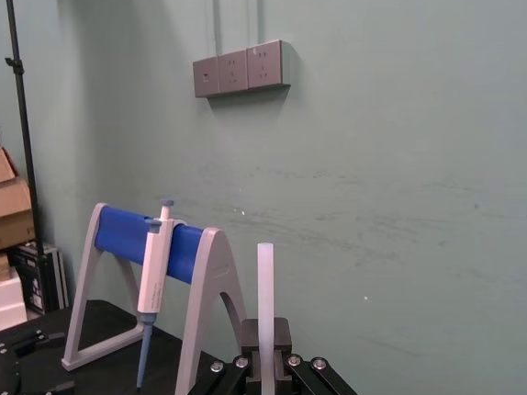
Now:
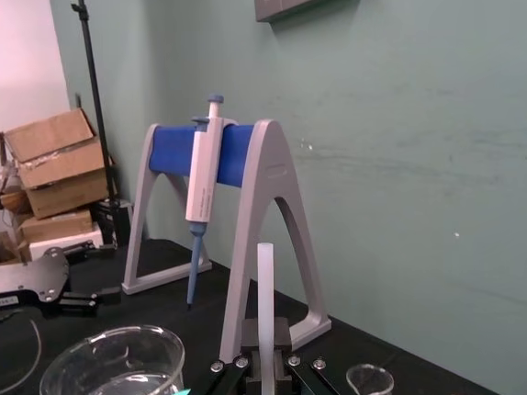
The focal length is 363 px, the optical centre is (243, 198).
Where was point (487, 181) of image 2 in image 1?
[387, 256]
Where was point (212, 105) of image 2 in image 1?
[164, 208]
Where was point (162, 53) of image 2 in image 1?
[98, 105]
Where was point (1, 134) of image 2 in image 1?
out of view
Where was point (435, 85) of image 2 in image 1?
[347, 175]
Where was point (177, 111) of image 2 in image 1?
[112, 162]
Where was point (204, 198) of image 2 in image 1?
[155, 292]
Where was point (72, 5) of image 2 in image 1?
[6, 59]
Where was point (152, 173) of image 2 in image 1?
[97, 250]
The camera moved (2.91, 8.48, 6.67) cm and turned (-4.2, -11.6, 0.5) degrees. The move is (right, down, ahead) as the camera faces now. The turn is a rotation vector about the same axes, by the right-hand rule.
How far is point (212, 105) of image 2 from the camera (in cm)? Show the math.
Same point in image 1: (164, 208)
Lens distortion: small
Without the rotation = (164, 208) rotated by (4.2, 11.6, -0.5) degrees = (239, 182)
Shift in y = 182 − 105 = 77 px
Pixels from centre = 182 − 198 = -16 px
Depth = (focal length × move down − pixels from centre × move ahead) / shift = (363 × 8.48 − (-16) × 6.67) / 77 = (3078.24 − (-106.72)) / 77 = 3184.96 / 77 = 41.4 cm
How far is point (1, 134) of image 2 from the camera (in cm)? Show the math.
Same point in image 1: out of view, so can't triangulate
Estimated depth ≈ 166.1 cm
